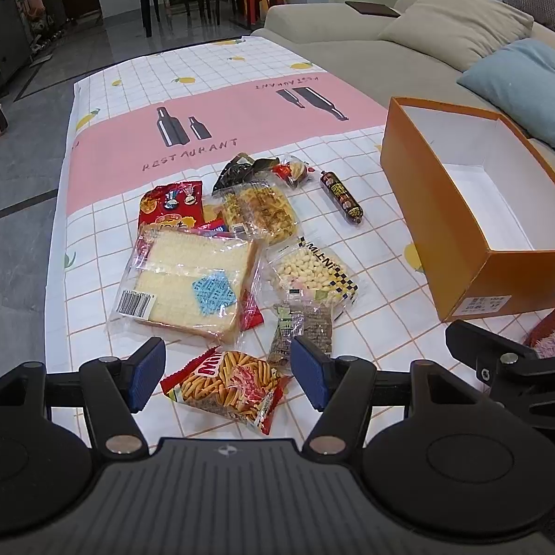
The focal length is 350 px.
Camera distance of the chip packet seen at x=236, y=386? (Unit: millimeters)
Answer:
243 millimeters.
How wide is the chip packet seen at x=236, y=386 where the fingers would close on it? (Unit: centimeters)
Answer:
5.4 centimeters.
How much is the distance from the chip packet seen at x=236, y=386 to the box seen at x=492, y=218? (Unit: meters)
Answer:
0.434 meters.
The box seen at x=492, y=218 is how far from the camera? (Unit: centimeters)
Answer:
39.2 centimeters.
